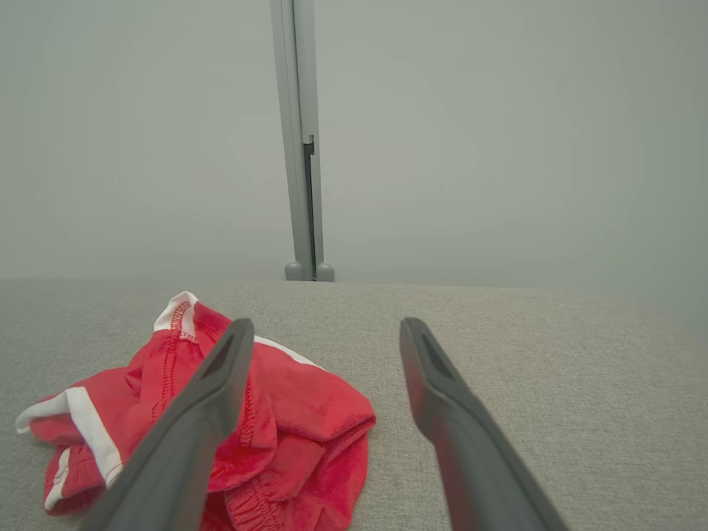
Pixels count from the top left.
Question: How far from the camera would you say the spot at (80, 364) is?
Answer: 309 mm

Question: distance the spot at (193, 165) and the spot at (7, 63)
Answer: 401 mm

Question: If you stretched a string from the spot at (80, 364) straight to the spot at (235, 254), how long would it be?
Answer: 512 mm

Question: Can you tell how far the spot at (7, 63) is from the camera?
Answer: 647 mm

